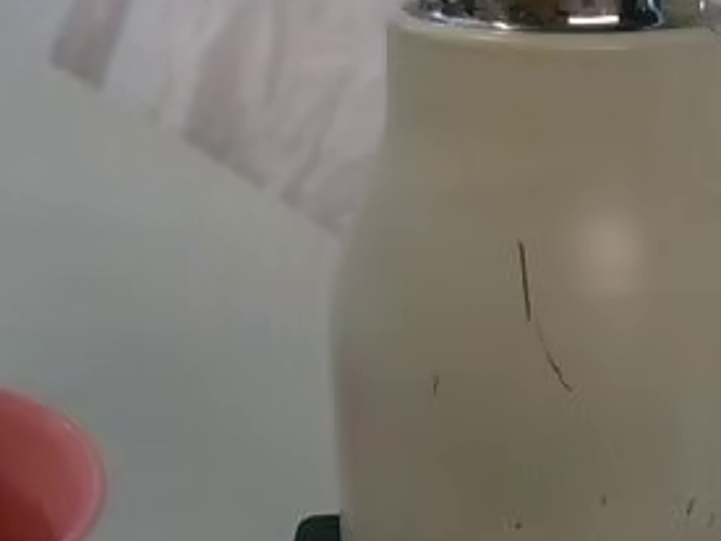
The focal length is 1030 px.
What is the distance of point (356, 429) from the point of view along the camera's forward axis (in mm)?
147

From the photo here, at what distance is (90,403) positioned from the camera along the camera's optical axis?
0.412 m

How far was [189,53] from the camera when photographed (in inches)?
28.90

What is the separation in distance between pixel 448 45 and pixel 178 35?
0.644 m

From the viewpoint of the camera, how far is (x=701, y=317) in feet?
0.413

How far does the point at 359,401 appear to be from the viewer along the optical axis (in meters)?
0.145

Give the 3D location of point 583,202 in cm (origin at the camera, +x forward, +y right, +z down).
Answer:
(12.0, 2.7, -0.8)

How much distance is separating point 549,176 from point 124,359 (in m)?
0.348

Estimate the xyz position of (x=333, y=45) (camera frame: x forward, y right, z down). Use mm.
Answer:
(665, -17, -145)

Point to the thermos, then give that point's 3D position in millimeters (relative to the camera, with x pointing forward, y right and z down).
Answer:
(555, 356), at (126, 24, 11)

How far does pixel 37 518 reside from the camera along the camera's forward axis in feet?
0.868

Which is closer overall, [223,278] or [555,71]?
[555,71]

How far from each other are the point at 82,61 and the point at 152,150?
18.7 centimetres

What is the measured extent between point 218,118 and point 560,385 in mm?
627

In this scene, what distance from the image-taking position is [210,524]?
0.372m

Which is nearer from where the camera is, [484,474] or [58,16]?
[484,474]

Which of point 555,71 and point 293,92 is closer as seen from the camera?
point 555,71

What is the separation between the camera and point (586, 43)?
0.379 feet
